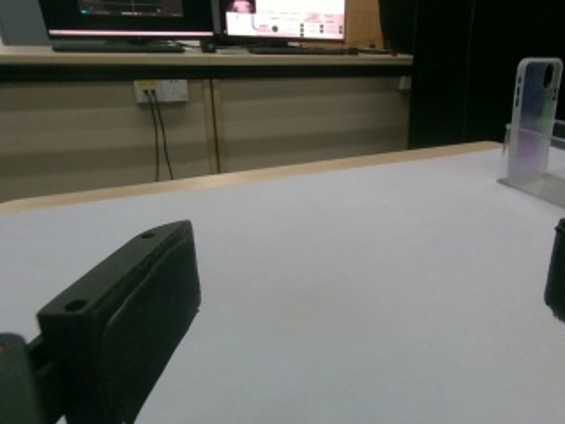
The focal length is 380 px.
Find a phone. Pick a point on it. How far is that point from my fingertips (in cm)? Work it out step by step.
Where the fingertips would meet: at (367, 237), depth ≈ 11.4 cm
Phone: at (541, 69), depth ≈ 45.5 cm
Ahead = object depth - fingertip depth = 45.5 - 11.4 = 34.1 cm
Right of the fingertips ≈ 23.8 cm
Down from the fingertips ≈ -17.8 cm
Straight-line distance = sqrt(ahead^2 + right^2 + down^2) = sqrt(34.1^2 + 23.8^2 + (-17.8)^2) = 45.2 cm
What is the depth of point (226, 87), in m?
1.455
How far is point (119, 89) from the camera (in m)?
1.252
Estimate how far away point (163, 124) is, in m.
1.373
